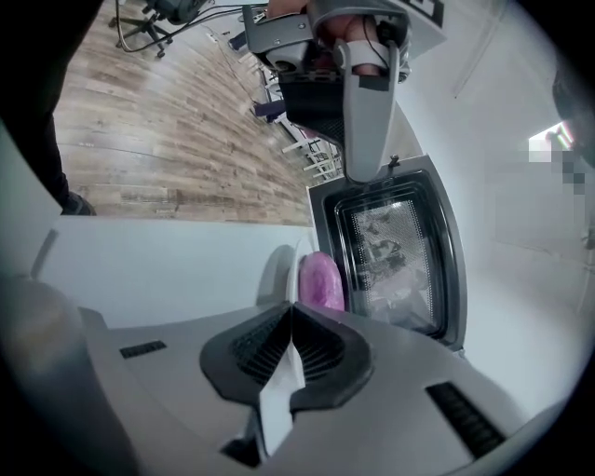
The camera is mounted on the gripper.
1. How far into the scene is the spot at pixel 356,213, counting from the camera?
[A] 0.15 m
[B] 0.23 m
B
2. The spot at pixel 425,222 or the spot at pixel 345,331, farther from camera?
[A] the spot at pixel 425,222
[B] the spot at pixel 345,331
A
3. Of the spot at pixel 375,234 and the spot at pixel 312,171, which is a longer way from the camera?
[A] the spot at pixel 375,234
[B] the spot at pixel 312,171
B
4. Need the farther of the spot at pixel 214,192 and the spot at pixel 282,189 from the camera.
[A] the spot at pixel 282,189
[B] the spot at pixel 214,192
A
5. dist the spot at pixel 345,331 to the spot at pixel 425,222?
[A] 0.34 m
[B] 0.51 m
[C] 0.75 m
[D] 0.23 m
D
